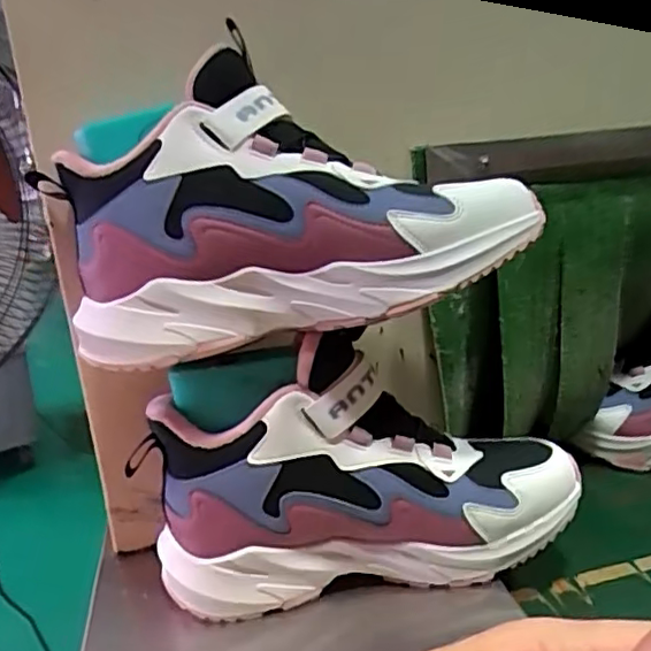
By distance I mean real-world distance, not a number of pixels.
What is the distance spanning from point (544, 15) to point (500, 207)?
8.8 centimetres

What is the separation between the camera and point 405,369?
0.47m

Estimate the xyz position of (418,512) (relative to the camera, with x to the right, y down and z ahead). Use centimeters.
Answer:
(5.1, 10.4, 37.6)

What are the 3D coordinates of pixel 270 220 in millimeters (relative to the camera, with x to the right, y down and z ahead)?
(-27, -52, 335)

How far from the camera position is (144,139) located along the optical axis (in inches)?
13.83

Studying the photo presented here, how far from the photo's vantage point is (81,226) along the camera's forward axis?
0.36 metres

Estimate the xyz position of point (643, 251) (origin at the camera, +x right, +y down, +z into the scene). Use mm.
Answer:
(225, -52, 479)

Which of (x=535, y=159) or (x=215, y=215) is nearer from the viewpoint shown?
(x=215, y=215)

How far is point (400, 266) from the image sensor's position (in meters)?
0.33

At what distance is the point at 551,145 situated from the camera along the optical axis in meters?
0.43

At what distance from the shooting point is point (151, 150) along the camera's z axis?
0.35 meters

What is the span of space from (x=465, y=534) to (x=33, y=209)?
23.22 inches

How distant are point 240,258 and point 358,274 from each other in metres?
0.06

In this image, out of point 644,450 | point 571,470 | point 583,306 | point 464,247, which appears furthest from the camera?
point 644,450

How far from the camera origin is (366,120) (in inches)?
14.46

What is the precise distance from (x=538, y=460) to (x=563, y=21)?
239 millimetres

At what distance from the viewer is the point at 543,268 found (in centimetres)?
46.9

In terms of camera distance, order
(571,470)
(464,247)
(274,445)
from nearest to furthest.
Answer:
(464,247) < (274,445) < (571,470)

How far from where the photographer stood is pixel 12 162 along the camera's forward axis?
0.71 m

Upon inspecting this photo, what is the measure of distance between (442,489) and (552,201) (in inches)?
8.12

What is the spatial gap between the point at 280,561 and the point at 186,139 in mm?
234

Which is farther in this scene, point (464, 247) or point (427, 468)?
point (427, 468)

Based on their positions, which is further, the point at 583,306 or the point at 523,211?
the point at 583,306
